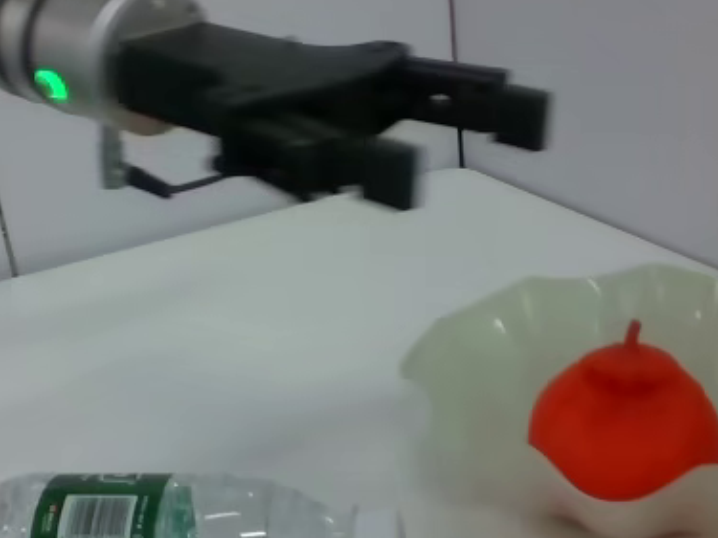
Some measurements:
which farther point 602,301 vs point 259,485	point 602,301
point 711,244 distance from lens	77.3 centimeters
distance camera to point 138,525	46.3 centimeters
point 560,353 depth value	62.8 centimeters
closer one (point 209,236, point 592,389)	point 592,389
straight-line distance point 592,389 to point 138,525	20.5 centimeters
